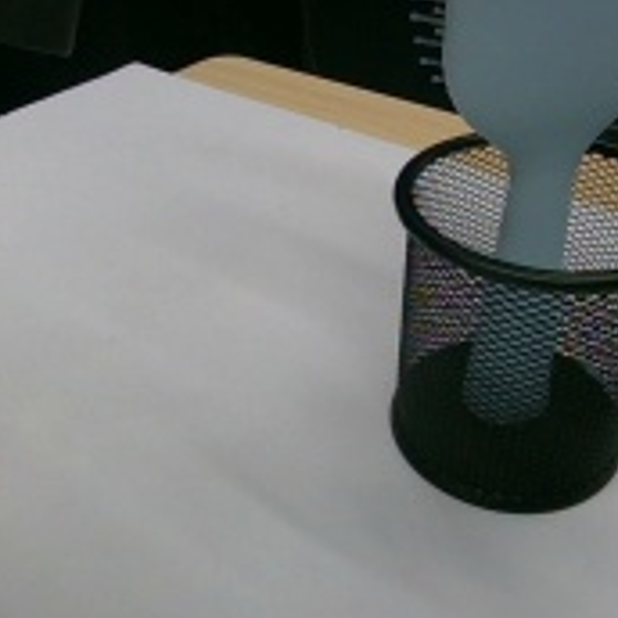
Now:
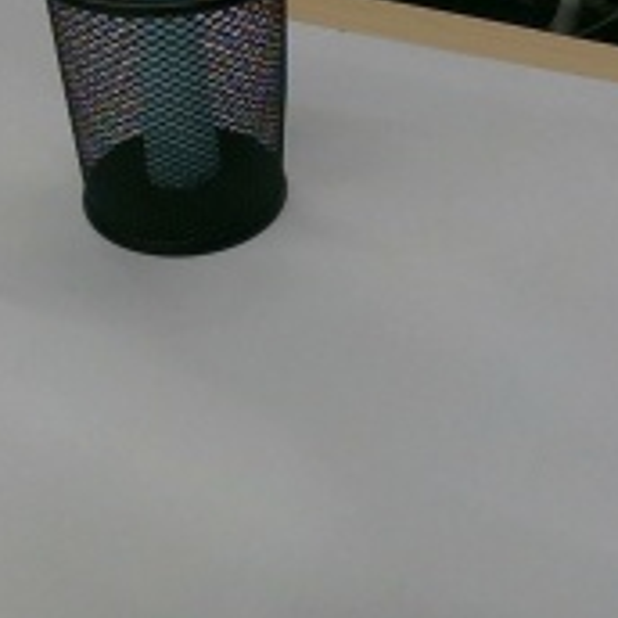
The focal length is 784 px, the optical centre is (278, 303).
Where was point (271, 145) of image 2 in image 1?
[616, 403]
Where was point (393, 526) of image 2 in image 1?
out of view
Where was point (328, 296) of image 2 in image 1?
out of view
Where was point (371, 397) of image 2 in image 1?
out of view
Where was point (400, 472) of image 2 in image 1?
out of view
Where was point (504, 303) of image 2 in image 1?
out of view
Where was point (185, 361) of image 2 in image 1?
out of view
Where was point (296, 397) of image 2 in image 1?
out of view
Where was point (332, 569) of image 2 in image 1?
out of view
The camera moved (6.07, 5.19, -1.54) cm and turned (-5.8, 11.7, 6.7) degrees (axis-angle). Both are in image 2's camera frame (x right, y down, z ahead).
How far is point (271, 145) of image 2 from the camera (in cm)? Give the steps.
Same point in image 1: (616, 403)
Lens distortion: small
With the camera's turn undone = (616, 403) rotated by (5.8, -11.7, -6.7) degrees = (442, 291)
Parallax in x = 442 − 271 = 171 px
Pixels from centre = 442 − 278 = 164 px
Depth = (focal length × move right − pixels from centre × move ahead) / parallax = (784 × 6.07 − 164 × (-1.54)) / 171 = (4758.88 − (-252.56)) / 171 = 5011.44 / 171 = 29.3 cm
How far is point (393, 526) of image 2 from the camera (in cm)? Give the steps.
Same point in image 1: out of view, so can't triangulate
Estimated depth ≈ 21.1 cm
